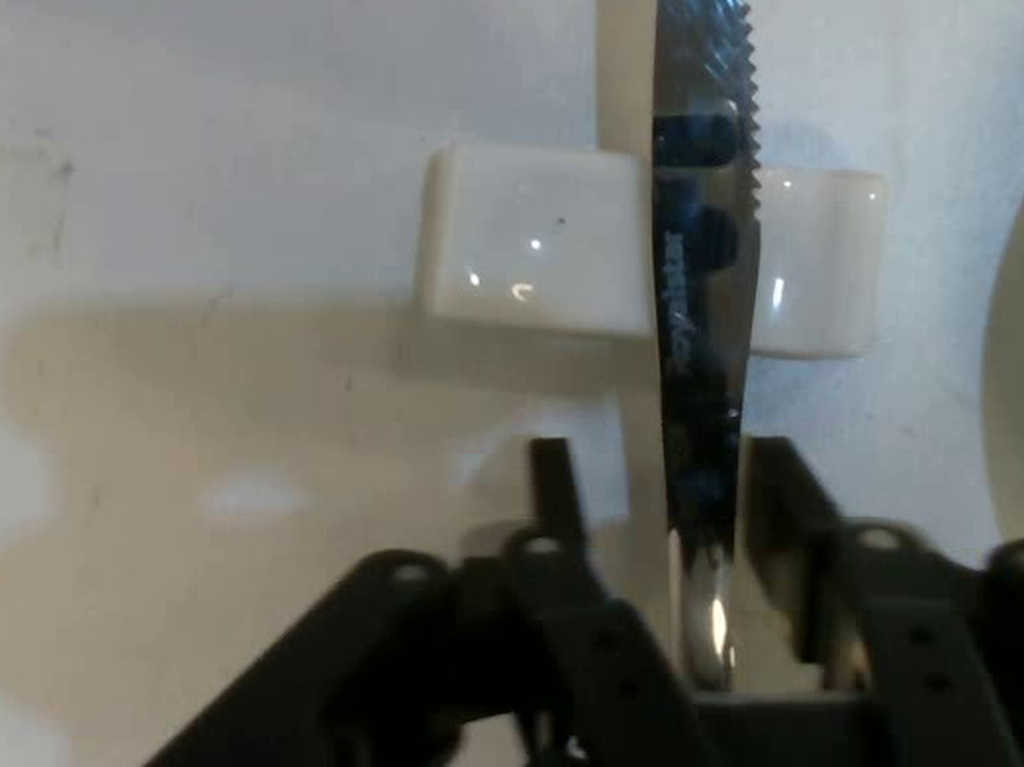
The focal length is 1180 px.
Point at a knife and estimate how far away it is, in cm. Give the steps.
Pixel: (707, 239)
Opposite edges: (654, 259), (756, 259)
Size in the image = 756 - 654 = 102 px
True size ≈ 1.6 cm
Distance = focal length × true size / size in the image = 1180 × 1.6 / 102 = 18.5 cm
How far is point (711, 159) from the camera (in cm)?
19.2
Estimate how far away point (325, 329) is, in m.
0.22
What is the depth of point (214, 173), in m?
0.22
